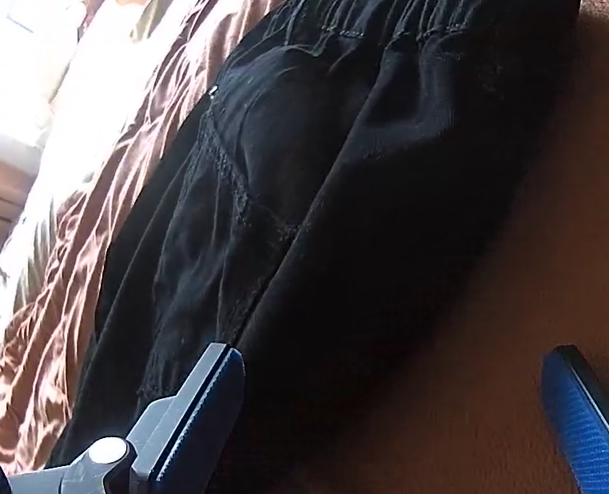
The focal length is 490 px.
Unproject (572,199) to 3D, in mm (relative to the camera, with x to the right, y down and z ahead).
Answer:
(77, -14, 131)

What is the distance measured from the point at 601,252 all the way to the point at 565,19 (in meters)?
0.073

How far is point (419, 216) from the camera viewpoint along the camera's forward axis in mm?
129

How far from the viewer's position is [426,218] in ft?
0.426

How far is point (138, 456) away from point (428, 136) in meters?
0.099

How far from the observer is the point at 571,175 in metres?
0.134

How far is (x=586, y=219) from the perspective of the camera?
0.412 feet

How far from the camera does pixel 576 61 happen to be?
145 millimetres

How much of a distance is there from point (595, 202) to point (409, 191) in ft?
0.180

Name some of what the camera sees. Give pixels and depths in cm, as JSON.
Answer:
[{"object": "pants", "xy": [357, 164], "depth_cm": 12.5}]

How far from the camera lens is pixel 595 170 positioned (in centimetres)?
12.8

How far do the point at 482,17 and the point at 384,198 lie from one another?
6.0 centimetres

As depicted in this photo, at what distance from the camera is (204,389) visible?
101 millimetres

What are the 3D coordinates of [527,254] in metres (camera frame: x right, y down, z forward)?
(0.065, 0.003, 0.139)

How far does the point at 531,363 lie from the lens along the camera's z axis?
12.4cm
